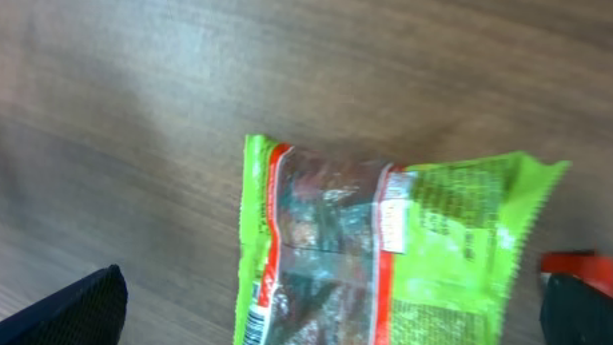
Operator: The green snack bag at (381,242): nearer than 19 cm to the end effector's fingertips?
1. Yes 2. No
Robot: 1
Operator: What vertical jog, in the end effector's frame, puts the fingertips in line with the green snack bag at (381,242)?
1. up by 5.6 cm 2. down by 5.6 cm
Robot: 2
